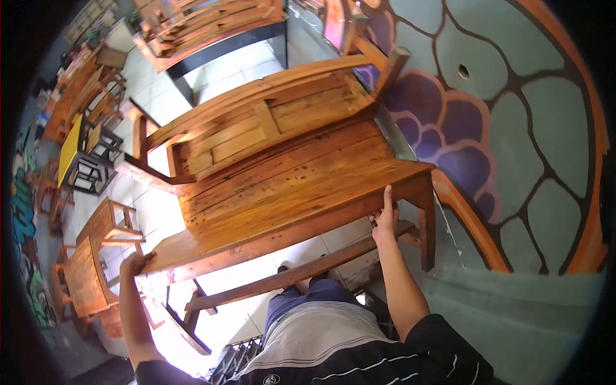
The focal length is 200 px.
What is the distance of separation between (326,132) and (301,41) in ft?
3.017

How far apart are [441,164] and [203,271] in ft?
2.791

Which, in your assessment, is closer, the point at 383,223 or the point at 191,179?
the point at 383,223

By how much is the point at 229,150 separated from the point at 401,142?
0.769m

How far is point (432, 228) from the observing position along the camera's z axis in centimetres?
57.1

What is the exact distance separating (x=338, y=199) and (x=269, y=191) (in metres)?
0.387

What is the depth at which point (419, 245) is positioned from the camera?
637mm

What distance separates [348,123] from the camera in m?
0.844

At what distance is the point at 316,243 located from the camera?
148.5cm

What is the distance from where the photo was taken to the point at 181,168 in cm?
75.0

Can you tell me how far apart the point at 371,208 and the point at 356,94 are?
652 millimetres

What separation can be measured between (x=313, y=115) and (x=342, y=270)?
3.744ft

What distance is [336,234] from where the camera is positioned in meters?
1.459

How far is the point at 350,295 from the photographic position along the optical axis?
0.731 m

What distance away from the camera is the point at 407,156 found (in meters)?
0.818

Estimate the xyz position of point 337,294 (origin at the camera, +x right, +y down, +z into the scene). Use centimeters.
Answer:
(9.5, 37.3, 70.1)

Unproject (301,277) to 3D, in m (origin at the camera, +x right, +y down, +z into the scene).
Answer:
(-0.039, 0.259, 0.617)

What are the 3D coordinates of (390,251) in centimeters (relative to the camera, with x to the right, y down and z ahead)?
(18.5, 12.5, 43.5)

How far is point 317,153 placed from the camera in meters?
0.826
